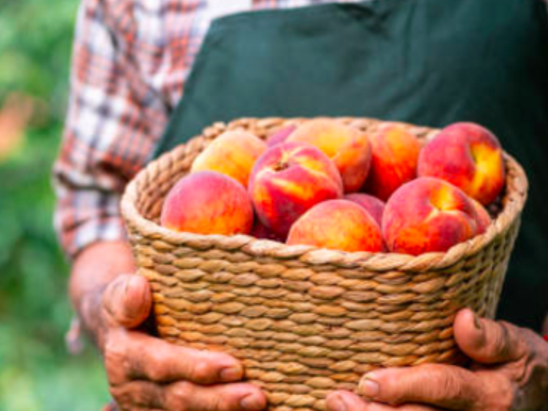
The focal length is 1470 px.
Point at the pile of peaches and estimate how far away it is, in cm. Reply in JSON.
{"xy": [344, 188], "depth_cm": 112.1}
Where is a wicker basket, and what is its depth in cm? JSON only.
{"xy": [309, 296], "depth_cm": 100.5}
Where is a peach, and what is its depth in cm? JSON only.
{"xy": [291, 184], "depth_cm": 105.0}
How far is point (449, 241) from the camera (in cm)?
101.5
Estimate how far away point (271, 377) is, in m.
1.049
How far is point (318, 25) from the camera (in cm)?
125.5
